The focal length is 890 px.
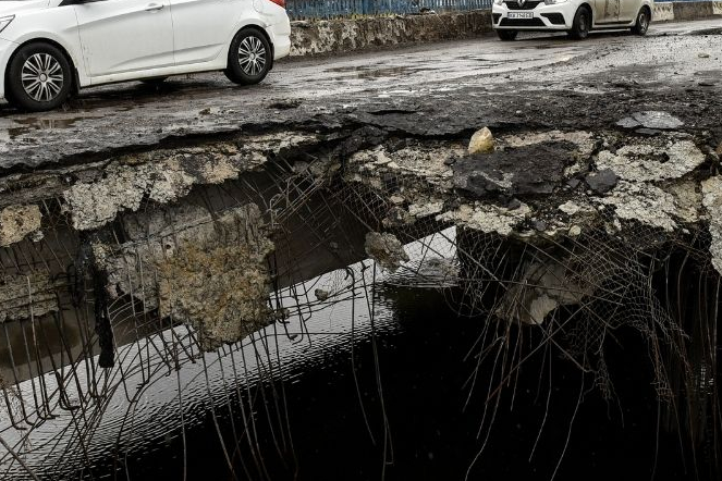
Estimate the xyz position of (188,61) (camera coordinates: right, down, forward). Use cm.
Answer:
(-157, -165, 839)

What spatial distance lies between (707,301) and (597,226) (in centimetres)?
97

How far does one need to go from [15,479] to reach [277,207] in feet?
9.29

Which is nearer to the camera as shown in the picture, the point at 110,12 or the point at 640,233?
the point at 640,233

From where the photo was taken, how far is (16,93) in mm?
7255

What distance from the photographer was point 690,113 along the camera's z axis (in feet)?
17.4

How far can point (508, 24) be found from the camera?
14.4 metres

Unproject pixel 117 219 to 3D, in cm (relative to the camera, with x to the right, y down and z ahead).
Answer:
(-135, -12, 510)

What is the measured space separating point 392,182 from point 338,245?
110 centimetres

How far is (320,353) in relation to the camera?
30.5 feet

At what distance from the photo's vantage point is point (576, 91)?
247 inches

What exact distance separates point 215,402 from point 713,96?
5008 mm

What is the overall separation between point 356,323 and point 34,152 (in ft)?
18.8

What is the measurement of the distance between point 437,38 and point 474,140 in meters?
11.2

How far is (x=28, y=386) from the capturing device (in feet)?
26.6

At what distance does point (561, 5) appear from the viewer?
13837 mm

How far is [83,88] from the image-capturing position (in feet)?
27.3

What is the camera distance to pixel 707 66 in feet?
26.5

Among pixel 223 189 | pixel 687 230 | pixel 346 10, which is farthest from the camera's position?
pixel 346 10

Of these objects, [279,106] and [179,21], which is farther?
[179,21]

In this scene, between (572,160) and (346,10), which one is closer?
(572,160)

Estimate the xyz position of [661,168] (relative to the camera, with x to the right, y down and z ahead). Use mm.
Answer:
(1683, -407, 4845)

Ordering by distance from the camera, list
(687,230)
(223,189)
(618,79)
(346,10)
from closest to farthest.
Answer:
(687,230) < (223,189) < (618,79) < (346,10)
